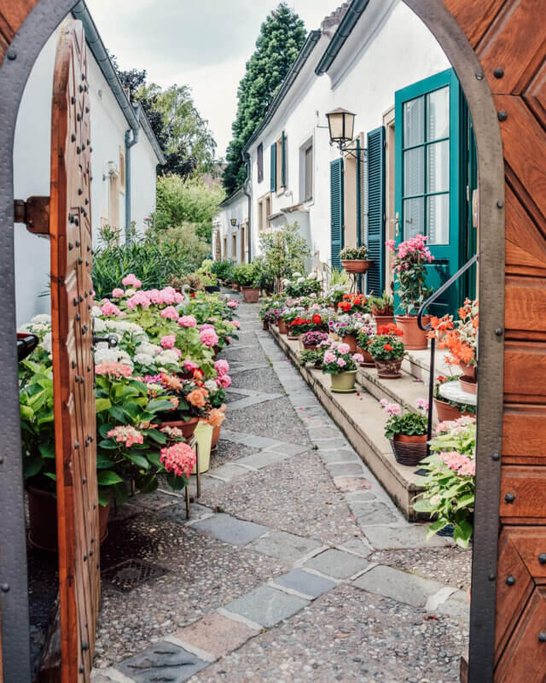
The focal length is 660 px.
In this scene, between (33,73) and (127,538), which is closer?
(127,538)

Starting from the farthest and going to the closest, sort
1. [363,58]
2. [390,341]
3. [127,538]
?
1. [363,58]
2. [390,341]
3. [127,538]

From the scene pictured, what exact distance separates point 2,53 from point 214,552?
8.40 feet

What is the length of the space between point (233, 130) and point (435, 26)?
31.3 metres

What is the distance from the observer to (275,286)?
51.2 ft

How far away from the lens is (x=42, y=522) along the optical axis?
3.20 metres

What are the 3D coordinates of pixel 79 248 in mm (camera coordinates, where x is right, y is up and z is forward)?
(-641, 310, 2205)

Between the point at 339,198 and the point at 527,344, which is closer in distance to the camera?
the point at 527,344

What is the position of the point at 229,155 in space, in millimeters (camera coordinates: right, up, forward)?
(-2119, 8949, 32062)

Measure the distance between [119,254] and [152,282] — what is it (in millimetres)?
520

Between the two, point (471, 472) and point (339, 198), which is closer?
point (471, 472)

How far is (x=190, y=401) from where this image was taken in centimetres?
421

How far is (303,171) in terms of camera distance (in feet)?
47.8

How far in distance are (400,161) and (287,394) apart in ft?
8.92

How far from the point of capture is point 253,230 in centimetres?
2239

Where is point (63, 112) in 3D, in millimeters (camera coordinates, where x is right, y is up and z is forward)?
(-548, 599, 1739)

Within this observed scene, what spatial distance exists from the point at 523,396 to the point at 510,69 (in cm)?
98

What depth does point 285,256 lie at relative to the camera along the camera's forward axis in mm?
14148

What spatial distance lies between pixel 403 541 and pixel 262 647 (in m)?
1.21

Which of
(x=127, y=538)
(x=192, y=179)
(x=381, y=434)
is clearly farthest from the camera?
(x=192, y=179)

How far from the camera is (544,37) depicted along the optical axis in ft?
6.48

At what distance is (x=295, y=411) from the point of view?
6.64m

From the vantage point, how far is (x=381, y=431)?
4.93 metres
